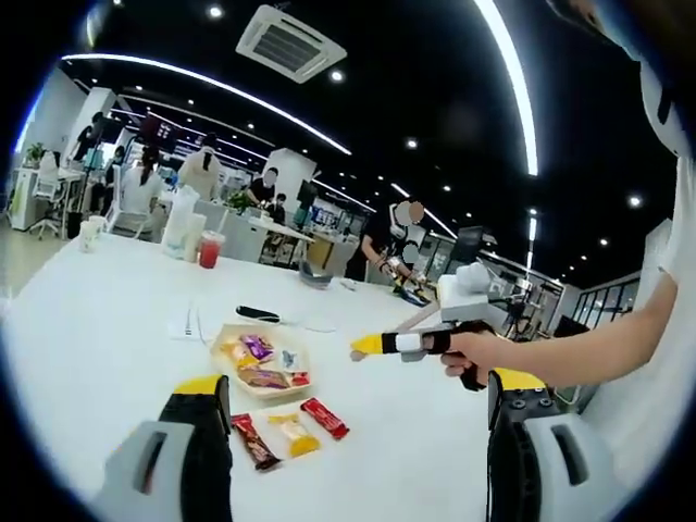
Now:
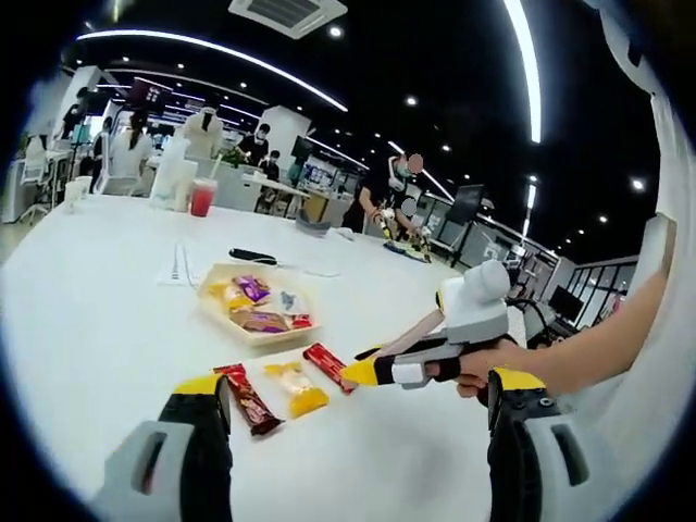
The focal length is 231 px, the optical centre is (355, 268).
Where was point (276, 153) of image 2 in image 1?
[283, 196]
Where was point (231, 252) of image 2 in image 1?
[237, 310]
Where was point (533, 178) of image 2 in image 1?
[533, 211]
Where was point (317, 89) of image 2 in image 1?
[321, 133]
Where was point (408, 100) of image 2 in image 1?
[409, 143]
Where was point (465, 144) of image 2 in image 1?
[466, 181]
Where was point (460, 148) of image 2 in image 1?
[461, 185]
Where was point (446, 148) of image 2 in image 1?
[447, 188]
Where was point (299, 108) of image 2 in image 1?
[305, 151]
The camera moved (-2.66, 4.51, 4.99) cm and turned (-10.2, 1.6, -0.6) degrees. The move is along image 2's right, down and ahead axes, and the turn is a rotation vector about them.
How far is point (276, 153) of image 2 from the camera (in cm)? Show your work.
Same point in image 1: (283, 196)
Lens distortion: too large to triangulate
Depth: about 419.2 cm
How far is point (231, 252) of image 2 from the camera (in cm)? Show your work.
Same point in image 1: (237, 310)
Lens distortion: too large to triangulate
Depth: about 47.4 cm
